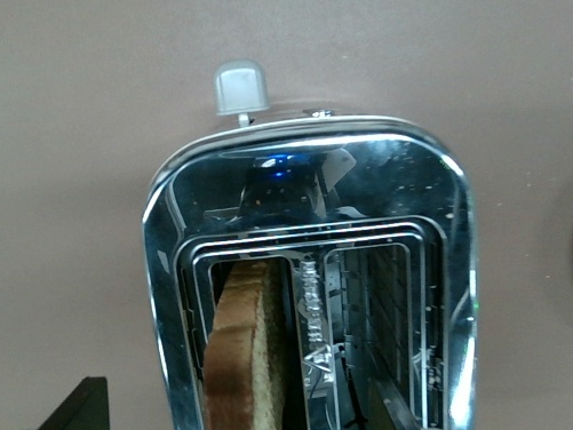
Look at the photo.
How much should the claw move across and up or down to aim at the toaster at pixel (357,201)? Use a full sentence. The alignment correction needed for the toaster in the gripper's own frame is 4.8 cm to the right and 6.7 cm up.
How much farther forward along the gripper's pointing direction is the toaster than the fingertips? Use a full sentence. Depth-wise, along the approach, the toaster lies in front of the fingers by 3.1 cm.
